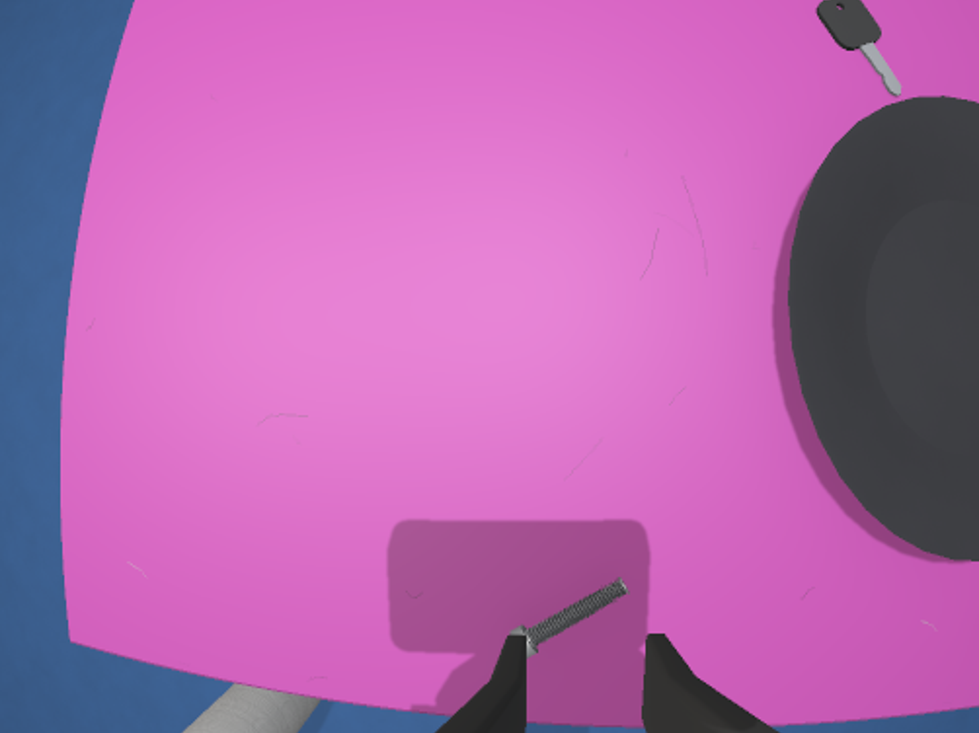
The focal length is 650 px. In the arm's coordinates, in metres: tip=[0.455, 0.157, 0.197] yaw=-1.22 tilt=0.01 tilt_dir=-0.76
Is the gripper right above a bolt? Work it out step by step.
Bolt: pixel (570, 617)
Going straight down, the gripper lands at: (566, 566)
Gap right in the picture ≈ 0.001 m
Gap up in the picture ≈ -0.017 m
Picture right, in the arm's axes = (cos(yaw), sin(yaw)) = (cos(-1.22), sin(-1.22)) = (0.344, -0.939)
Picture up, in the arm's axes = (-sin(yaw), cos(yaw)) = (0.939, 0.344)
Move = gap right × picture right + gap up × picture up = 0.001 × (0.344, -0.939) + (-0.017) × (0.939, 0.344) = (-0.016, -0.007) m
Target = tip + move = (0.455, 0.157) + (-0.016, -0.007) = (0.439, 0.150) m
Distance to move = √((-0.016)² + (-0.007)²) = 0.017 m
Lined up (within 0.02 m)? 0.017 < 0.02, so yes
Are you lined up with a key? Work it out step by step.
Key: pixel (857, 34)
Going straight down, the gripper lands at: (566, 566)
Gap right in the picture ≈ 0.133 m
Gap up in the picture ≈ 0.228 m
Picture right, in the arm's axes = (cos(yaw), sin(yaw)) = (cos(-1.22), sin(-1.22)) = (0.344, -0.939)
Picture up, in the arm's axes = (-sin(yaw), cos(yaw)) = (0.939, 0.344)
Move = gap right × picture right + gap up × picture up = 0.133 × (0.344, -0.939) + 0.228 × (0.939, 0.344) = (0.260, -0.046) m
Target = tip + move = (0.455, 0.157) + (0.260, -0.046) = (0.715, 0.111) m
Distance to move = √(0.260² + (-0.046)²) = 0.264 m
Lined up (within 0.02 m)? 0.264 ≥ 0.02, so no
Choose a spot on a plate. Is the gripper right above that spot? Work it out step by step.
Plate: pixel (960, 328)
Going straight down, the gripper lands at: (566, 566)
Gap right in the picture ≈ 0.169 m
Gap up in the picture ≈ 0.095 m
Picture right, in the arm's axes = (cos(yaw), sin(yaw)) = (cos(-1.22), sin(-1.22)) = (0.344, -0.939)
Picture up, in the arm's axes = (-sin(yaw), cos(yaw)) = (0.939, 0.344)
Move = gap right × picture right + gap up × picture up = 0.169 × (0.344, -0.939) + 0.095 × (0.939, 0.344) = (0.147, -0.126) m
Target = tip + move = (0.455, 0.157) + (0.147, -0.126) = (0.602, 0.031) m
Distance to move = √(0.147² + (-0.126)²) = 0.194 m
Lined up (within 0.02 m)? 0.194 ≥ 0.02, so no
